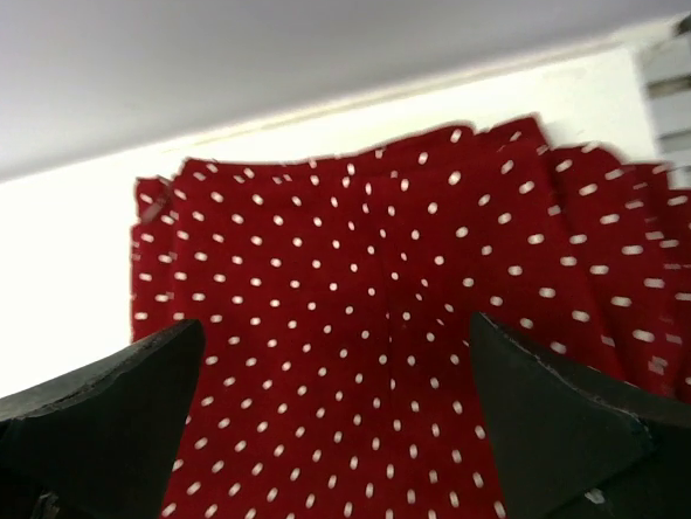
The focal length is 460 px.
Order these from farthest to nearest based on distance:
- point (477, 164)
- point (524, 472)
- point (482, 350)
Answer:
point (477, 164), point (482, 350), point (524, 472)

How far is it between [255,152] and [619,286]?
0.666 feet

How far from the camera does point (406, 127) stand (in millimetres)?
262

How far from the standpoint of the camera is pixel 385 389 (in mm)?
224

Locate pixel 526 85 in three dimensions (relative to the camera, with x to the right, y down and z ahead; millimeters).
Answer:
(98, -94, 250)

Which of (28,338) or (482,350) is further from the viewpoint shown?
(28,338)

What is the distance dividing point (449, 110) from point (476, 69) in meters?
0.025

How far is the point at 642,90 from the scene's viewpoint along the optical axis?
0.778ft

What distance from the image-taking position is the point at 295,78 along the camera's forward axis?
0.235 m

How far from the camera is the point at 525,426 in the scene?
100 mm

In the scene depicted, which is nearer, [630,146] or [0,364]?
[630,146]

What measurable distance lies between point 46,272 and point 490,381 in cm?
29.5

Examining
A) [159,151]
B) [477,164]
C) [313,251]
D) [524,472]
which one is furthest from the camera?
[159,151]

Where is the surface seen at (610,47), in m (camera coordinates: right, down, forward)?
(0.140, -0.112, 0.241)

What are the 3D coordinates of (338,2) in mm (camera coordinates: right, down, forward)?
(-3, -103, 185)

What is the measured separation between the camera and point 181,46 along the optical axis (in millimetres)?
198

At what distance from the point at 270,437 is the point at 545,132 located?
210mm

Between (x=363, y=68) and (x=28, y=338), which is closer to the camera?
(x=363, y=68)

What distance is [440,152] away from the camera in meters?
0.228

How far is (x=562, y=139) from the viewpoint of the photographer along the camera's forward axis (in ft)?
0.786

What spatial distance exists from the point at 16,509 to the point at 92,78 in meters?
0.199

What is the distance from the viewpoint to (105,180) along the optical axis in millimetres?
299

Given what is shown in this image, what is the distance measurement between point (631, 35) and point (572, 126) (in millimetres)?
54
